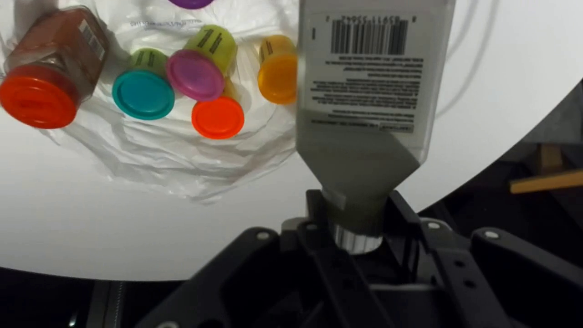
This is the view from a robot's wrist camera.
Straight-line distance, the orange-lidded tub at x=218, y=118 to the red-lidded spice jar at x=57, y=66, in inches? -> ~5.4 inches
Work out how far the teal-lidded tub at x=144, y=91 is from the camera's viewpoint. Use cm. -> It's about 29.3 centimetres away.
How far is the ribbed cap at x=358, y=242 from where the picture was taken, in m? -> Depth: 0.156 metres.
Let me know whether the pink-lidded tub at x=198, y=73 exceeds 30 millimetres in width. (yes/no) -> Yes
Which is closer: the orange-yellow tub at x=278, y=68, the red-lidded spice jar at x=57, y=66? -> The red-lidded spice jar is nearer.
